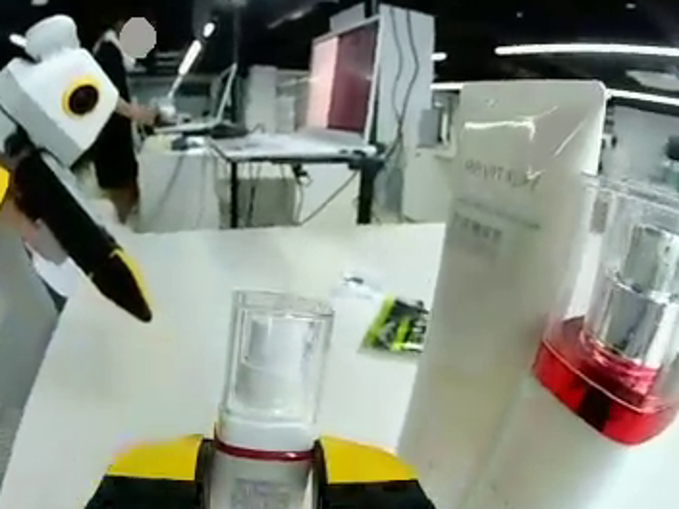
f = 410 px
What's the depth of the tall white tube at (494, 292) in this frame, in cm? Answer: I'd say 11.0 centimeters.
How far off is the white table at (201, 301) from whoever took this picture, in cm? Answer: It's roughly 37.0 centimeters from the lens.
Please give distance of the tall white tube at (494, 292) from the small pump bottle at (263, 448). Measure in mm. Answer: My estimate is 76 millimeters.
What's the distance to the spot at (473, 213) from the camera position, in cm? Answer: 12.1 centimeters or so.
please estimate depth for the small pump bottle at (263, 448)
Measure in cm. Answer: The camera is 9.6 centimeters from the small pump bottle at (263, 448).
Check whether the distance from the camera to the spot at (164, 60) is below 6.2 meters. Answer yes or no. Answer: Yes.
